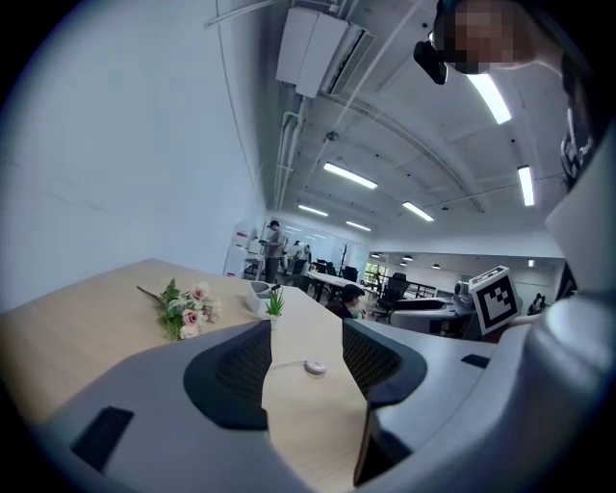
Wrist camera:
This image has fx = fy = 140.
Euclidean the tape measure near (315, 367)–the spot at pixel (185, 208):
132 cm
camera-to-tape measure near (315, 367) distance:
28 cm
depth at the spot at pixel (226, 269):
241 cm
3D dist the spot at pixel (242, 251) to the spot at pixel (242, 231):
38 cm
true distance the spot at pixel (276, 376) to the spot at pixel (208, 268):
191 cm
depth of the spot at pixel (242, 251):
253 cm
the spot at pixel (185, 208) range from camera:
94 cm
